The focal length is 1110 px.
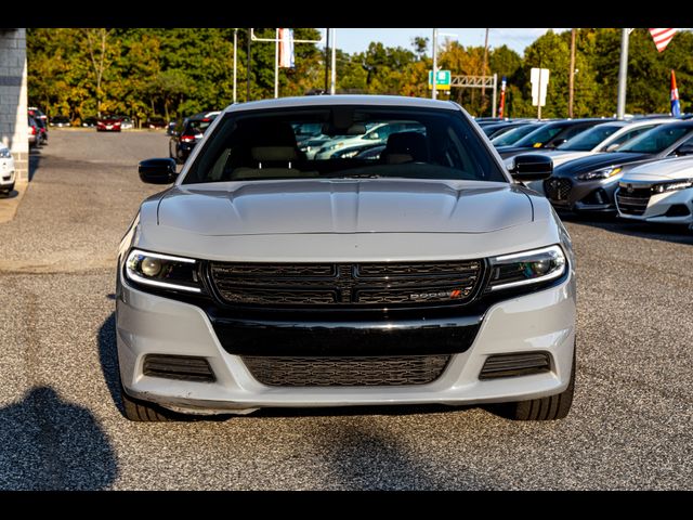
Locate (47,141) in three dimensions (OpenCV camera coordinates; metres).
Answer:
(-14.37, -5.69, 53.50)

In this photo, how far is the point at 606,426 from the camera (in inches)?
191

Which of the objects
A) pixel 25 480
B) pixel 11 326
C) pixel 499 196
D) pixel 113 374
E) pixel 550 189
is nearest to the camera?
pixel 25 480

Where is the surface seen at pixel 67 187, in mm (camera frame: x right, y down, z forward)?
(-5728, -1479, 22906)

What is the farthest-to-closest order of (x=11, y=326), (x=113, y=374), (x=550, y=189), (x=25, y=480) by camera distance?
(x=550, y=189)
(x=11, y=326)
(x=113, y=374)
(x=25, y=480)

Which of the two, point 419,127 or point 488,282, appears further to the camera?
point 419,127

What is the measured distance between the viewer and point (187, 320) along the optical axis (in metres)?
4.26

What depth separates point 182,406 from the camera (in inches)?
174

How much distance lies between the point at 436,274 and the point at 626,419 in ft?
4.43

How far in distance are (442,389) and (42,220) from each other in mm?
12898

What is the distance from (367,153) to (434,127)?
0.53 m

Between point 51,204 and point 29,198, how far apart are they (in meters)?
1.31

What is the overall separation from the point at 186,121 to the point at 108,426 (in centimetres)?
3146

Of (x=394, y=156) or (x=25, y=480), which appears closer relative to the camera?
(x=25, y=480)

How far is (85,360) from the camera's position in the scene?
20.7 ft

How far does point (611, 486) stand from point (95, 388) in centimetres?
273

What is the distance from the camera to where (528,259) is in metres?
4.36

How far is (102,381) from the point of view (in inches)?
226

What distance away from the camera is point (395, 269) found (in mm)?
4219

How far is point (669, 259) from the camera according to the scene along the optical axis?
11.3 meters

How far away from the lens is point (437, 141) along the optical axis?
19.8ft

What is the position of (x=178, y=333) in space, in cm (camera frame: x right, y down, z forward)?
(-65, 28, 428)
